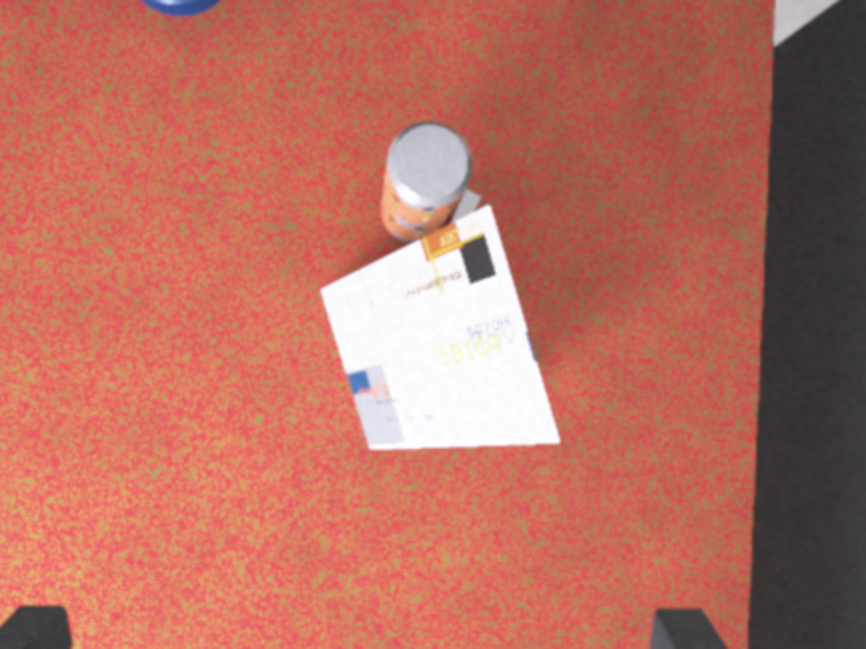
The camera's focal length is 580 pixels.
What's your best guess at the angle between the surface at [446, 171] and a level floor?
0 deg

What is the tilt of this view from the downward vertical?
7 deg

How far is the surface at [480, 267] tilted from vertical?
33 deg

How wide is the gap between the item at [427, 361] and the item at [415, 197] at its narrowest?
0.6 inches

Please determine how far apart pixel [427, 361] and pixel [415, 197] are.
4.3 inches

